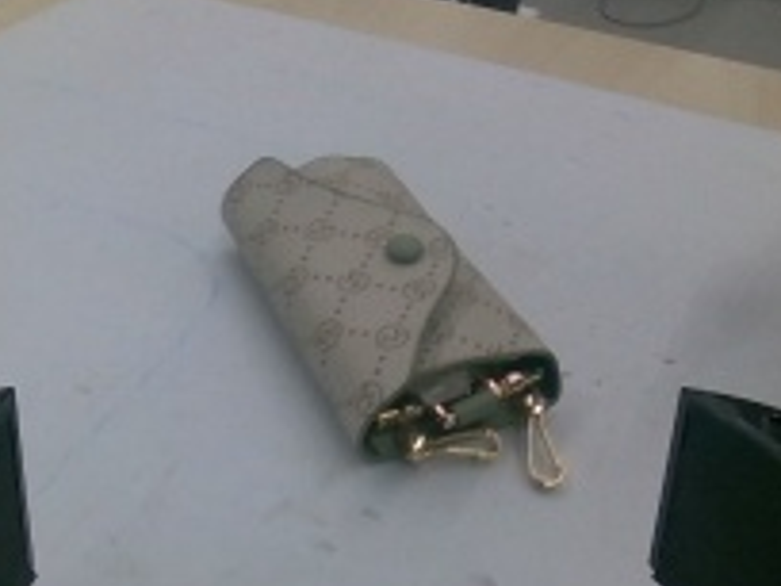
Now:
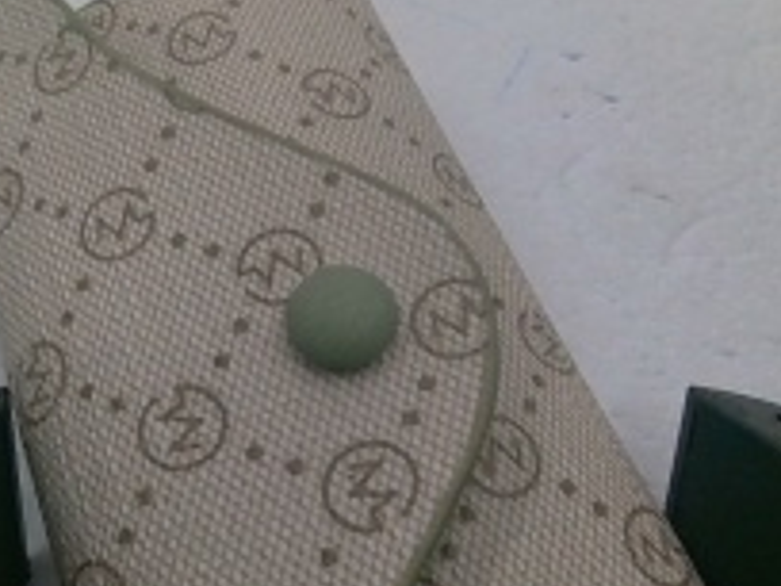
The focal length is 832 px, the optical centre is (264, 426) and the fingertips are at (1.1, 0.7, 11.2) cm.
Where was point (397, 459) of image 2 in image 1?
[427, 283]
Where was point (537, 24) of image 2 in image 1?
[472, 195]
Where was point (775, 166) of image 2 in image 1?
[581, 247]
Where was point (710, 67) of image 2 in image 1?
[553, 212]
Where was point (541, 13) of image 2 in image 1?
[474, 192]
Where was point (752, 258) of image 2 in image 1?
[570, 278]
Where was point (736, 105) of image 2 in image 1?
[564, 226]
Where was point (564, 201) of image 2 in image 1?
[489, 258]
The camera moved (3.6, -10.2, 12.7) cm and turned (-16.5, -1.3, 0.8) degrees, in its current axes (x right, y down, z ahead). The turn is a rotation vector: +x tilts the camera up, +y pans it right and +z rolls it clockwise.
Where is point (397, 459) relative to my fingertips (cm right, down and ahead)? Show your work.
Same point in image 1: (427, 283)
Lens distortion: small
Without the rotation = (427, 283) rotated by (16.5, 1.3, -0.8) degrees = (460, 11)
Parallax in y = 11 - 459 = -448 px
Pixels from centre = 11 - 426 = -415 px
Depth = (focal length · move down - pixels from centre · move ahead) / parallax = (832 · (-10.2) - (-415) · 12.7) / (-448) = (-8486.4 - (-5270.5)) / (-448) = -3215.9 / (-448) = 7.2 cm
Right of the camera = (x - centre x) · depth / focal length = (397 - 264) · 7.2 / 832 = 1.2 cm
Down from the camera = (y - centre y) · depth / focal length = (459 - 426) · 7.2 / 832 = 0.3 cm
Offset = (right, down, depth) - fingertips = (1.2, 0.3, 7.2) - (1.1, 0.7, 11.2) = (0.1, -0.4, -4.0) cm
Would the fingertips close on that exact spot? maybe
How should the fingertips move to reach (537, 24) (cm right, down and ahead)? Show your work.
Same point in image 1: (472, 195)
Lens distortion: small
Without the rotation = (472, 195) rotated by (16.5, 1.3, -0.8) degrees = (517, -101)
Parallax in y = -101 - 24 = -125 px
Pixels from centre = -101 - 426 = -527 px
Depth = (focal length · move down - pixels from centre · move ahead) / parallax = (832 · (-10.2) - (-527) · 12.7) / (-125) = (-8486.4 - (-6692.9)) / (-125) = -1793.5 / (-125) = 14.3 cm
Right of the camera = (x - centre x) · depth / focal length = (537 - 264) · 14.3 / 832 = 4.7 cm
Down from the camera = (y - centre y) · depth / focal length = (24 - 426) · 14.3 / 832 = -6.9 cm
Offset = (right, down, depth) - fingertips = (4.7, -6.9, 14.3) - (1.1, 0.7, 11.2) = (3.6, -7.6, 3.1) cm
Would the fingertips close on that exact spot? no
